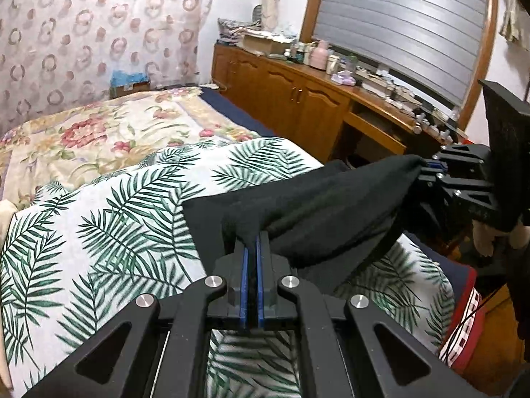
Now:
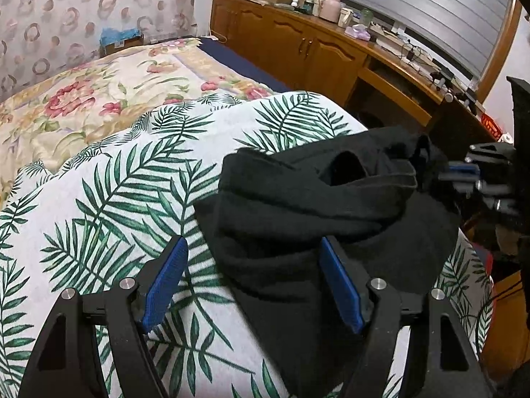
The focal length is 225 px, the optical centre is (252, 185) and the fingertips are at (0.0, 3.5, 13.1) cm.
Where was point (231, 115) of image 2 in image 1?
[212, 155]
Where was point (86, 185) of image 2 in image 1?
[114, 190]
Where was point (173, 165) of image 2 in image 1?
[171, 183]
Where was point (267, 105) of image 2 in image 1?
[239, 148]
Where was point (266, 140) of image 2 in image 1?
[234, 171]
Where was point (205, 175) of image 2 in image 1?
[191, 190]
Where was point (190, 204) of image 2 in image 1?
[180, 205]
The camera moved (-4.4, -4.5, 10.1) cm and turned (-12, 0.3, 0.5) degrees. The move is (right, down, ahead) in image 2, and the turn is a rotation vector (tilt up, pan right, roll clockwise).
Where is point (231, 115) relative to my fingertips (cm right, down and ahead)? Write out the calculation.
In image 1: (212, 155)
Lens distortion: small
With the camera's turn undone = (212, 155) rotated by (12, -0.3, -0.5) degrees = (208, 105)
Parallax in x = 208 - 231 = -23 px
Pixels from centre = 208 - 252 = -44 px
Depth = (focal length * move right - pixels from centre * move ahead) / parallax = (225 * (-4.4) - (-44) * 10.1) / (-23) = (-990 - (-444.4)) / (-23) = -545.6 / (-23) = 23.7 cm
Right of the camera ≈ -2.3 cm
Down from the camera ≈ -7.6 cm
Offset = (right, down, depth) - fingertips = (-2.3, -7.6, 23.7) - (0.0, 3.5, 13.1) = (-2.3, -11.1, 10.6) cm
Between the fingers? no
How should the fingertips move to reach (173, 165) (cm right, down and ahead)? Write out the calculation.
In image 1: (171, 183)
Lens distortion: small
With the camera's turn undone = (171, 183) rotated by (12, -0.3, -0.5) degrees = (167, 136)
Parallax in y = 136 - 165 = -29 px
Pixels from centre = 136 - 185 = -49 px
Depth = (focal length * move down - pixels from centre * move ahead) / parallax = (225 * (-4.5) - (-49) * 10.1) / (-29) = (-1012.5 - (-494.9)) / (-29) = -517.6 / (-29) = 17.8 cm
Right of the camera ≈ -6.5 cm
Down from the camera ≈ -1.6 cm
Offset = (right, down, depth) - fingertips = (-6.5, -1.6, 17.8) - (0.0, 3.5, 13.1) = (-6.5, -5.1, 4.7) cm
Between the fingers? no
